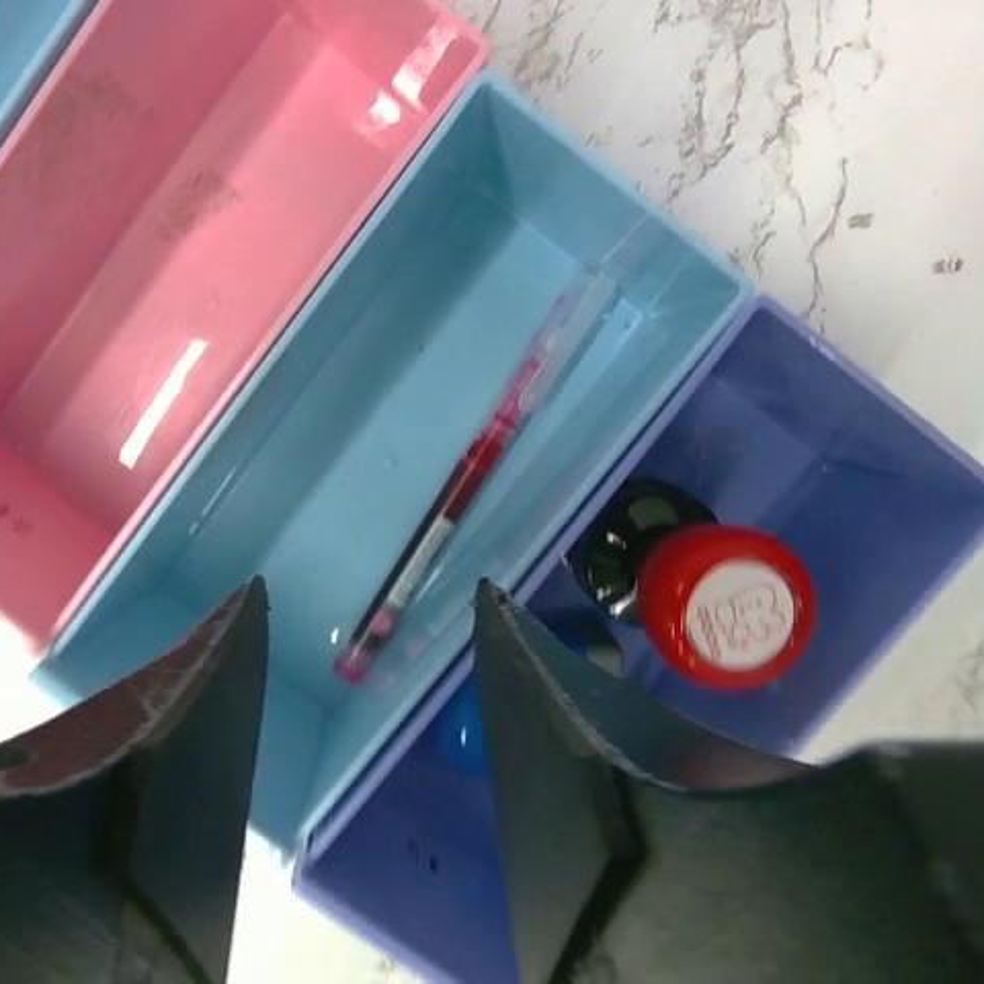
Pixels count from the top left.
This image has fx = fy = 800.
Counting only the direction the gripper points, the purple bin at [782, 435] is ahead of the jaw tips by 8.4 centimeters.
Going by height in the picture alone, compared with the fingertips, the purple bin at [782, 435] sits higher.
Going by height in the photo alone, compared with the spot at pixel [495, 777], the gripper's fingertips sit higher.
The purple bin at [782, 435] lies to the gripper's right.
